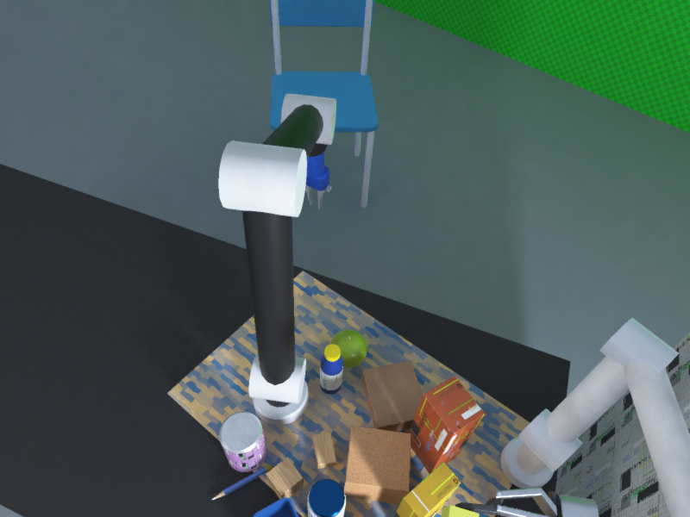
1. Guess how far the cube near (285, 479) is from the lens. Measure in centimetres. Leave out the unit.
88.2
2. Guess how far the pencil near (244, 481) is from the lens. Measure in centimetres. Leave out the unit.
91.2
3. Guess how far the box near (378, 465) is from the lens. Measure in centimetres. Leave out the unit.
86.6
